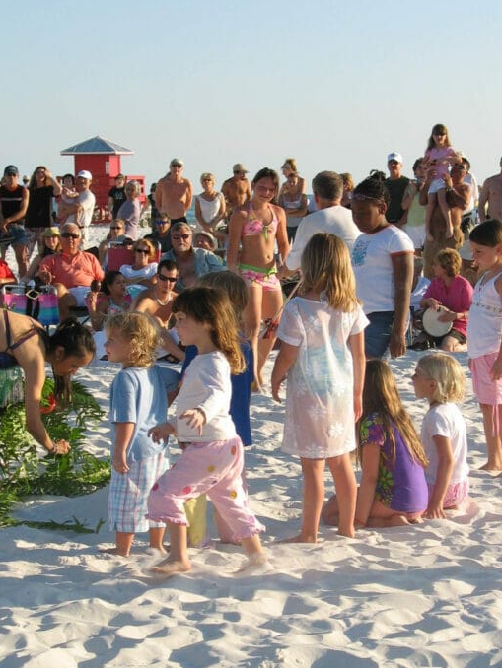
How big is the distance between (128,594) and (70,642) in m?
0.59

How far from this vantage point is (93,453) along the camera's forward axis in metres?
6.85

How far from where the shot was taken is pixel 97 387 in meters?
8.79

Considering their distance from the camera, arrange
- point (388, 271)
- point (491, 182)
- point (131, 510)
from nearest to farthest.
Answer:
point (131, 510)
point (388, 271)
point (491, 182)

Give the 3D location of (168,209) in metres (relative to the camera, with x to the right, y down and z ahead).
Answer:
(-1.05, -1.58, 14.22)

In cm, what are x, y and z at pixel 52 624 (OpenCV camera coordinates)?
(-74, 108, 415)

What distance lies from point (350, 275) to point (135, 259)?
256 inches

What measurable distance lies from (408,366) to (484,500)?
4.17 m

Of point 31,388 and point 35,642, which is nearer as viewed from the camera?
point 35,642

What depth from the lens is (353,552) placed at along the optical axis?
5.18 m

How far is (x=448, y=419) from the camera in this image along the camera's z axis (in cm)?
565

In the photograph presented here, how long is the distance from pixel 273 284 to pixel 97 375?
1.66 metres

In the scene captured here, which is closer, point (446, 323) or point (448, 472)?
point (448, 472)

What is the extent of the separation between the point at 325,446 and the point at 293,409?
0.24 m

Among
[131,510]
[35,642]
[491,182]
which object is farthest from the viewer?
[491,182]

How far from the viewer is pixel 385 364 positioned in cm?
574

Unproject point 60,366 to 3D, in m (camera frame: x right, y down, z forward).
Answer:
(-0.97, 0.16, 5.70)

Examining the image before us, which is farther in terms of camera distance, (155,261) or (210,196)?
(210,196)

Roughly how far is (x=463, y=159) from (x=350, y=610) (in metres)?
9.45

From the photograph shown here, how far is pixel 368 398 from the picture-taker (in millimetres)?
5568

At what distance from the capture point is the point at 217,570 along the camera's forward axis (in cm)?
490

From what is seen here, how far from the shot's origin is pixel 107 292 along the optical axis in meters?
11.1

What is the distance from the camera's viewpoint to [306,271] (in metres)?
5.25
